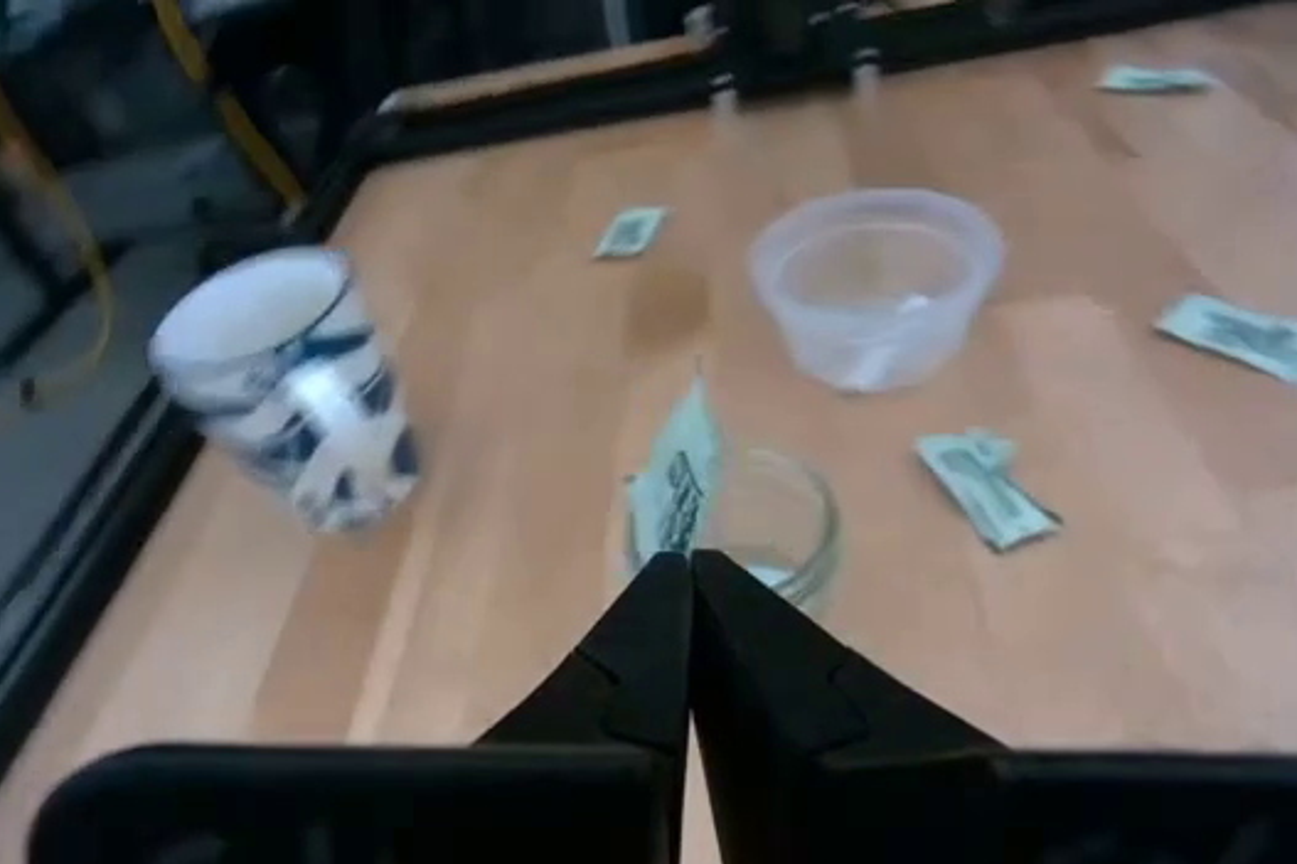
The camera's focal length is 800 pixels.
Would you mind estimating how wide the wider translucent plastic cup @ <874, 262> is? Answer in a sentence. Side to side, the width of the wider translucent plastic cup @ <874, 262> is about 3.8 inches.
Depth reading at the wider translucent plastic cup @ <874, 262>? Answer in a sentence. Along the camera's viewing axis, the wider translucent plastic cup @ <874, 262> is 15.7 inches out.
